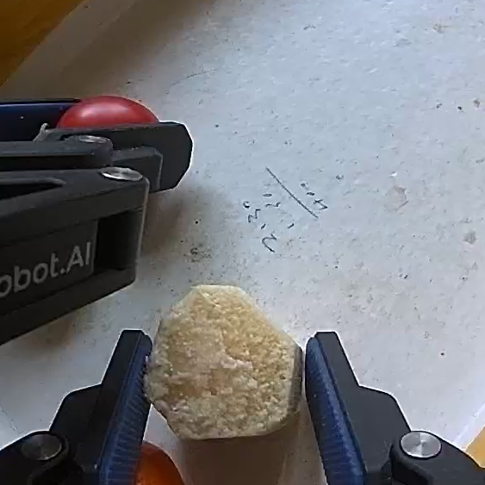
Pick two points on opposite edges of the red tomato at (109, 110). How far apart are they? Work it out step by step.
Actual size: about 2.5 cm
Endpoints: (63, 112), (148, 110)
Size in pixels = sqrt((148 - 63)^2 + (112 - 110)^2) = 85 px
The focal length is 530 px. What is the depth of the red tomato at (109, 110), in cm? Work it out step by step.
Distance = focal length * actual size / size in pixels = 530 * 2.5 / 85 = 15.6 cm
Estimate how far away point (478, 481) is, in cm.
6.6
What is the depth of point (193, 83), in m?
0.175
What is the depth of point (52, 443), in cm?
7.7
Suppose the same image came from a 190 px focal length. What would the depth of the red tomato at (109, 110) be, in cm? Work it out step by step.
Distance = focal length * actual size / size in pixels = 190 * 2.5 / 85 = 5.6 cm
